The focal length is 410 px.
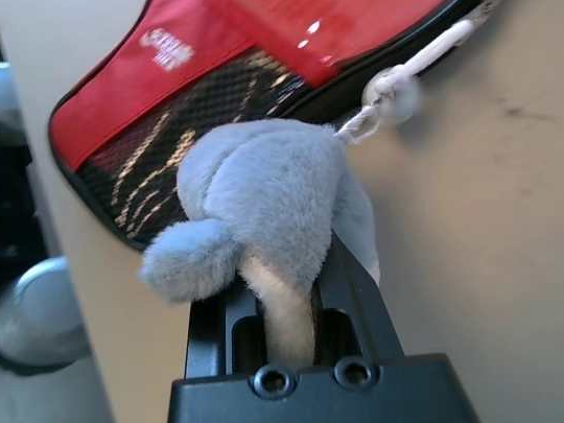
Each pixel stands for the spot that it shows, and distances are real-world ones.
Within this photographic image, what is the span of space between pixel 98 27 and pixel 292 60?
14.7 centimetres

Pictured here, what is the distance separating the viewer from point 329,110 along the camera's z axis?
20.2cm

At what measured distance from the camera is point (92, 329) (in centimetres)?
25.8

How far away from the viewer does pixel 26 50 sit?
280 millimetres

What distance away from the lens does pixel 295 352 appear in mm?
94

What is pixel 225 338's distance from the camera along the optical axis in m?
0.085

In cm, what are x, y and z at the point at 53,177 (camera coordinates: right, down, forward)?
(-15.7, -2.4, 27.7)

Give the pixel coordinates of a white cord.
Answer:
(404,78)

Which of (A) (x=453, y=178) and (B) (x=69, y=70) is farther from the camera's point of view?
(B) (x=69, y=70)

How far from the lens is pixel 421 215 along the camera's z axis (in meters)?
0.194

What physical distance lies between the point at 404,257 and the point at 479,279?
3.3 cm

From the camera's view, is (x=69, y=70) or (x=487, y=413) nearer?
(x=487, y=413)

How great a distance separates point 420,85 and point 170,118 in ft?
0.424

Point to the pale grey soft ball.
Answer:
(259, 194)

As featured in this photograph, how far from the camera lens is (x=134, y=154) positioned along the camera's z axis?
22.2cm

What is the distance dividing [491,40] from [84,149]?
0.222 m

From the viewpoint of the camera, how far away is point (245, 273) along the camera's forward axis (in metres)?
0.095

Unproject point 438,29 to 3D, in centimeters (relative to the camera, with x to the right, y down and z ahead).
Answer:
(7.1, -8.3, 18.6)
